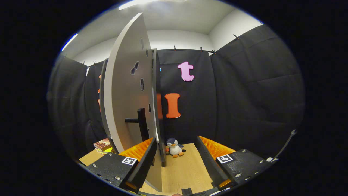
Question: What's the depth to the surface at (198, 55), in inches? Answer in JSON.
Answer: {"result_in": 34}

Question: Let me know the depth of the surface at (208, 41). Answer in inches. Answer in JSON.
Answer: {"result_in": 45}

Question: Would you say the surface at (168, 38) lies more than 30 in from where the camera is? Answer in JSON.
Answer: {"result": true}

